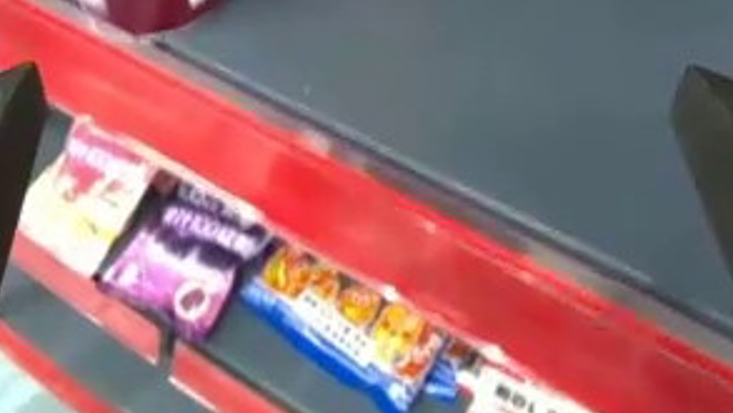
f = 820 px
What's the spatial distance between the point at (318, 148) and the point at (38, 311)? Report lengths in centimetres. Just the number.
97.8
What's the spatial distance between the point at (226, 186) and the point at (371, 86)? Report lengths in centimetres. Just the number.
6.7
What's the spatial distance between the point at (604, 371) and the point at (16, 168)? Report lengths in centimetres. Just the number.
20.0
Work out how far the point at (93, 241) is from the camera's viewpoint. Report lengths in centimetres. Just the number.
73.8
